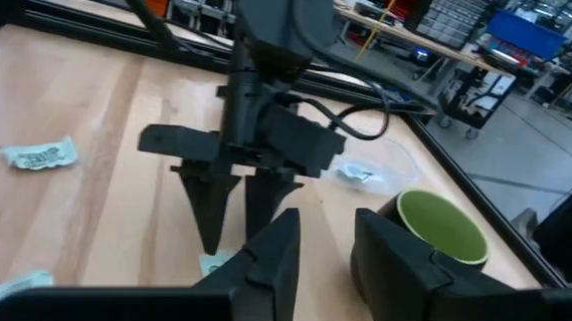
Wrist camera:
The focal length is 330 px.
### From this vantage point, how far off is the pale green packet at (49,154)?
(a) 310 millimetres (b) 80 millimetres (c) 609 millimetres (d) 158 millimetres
a

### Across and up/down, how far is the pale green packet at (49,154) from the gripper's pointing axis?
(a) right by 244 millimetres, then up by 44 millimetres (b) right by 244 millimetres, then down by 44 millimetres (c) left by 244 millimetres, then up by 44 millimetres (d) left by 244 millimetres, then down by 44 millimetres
d

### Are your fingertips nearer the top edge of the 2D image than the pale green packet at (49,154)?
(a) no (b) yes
a

